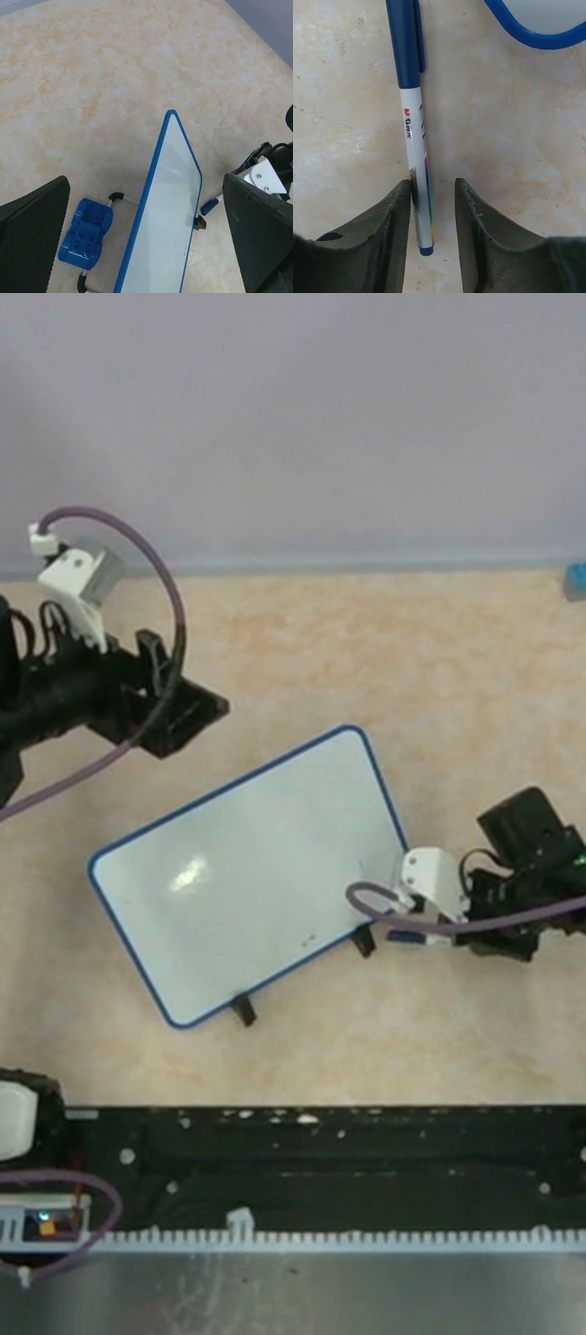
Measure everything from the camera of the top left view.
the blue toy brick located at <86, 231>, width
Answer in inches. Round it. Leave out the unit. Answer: 2
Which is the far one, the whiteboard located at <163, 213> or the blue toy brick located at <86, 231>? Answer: blue toy brick
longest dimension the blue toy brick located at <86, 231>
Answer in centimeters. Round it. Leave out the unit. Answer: 9
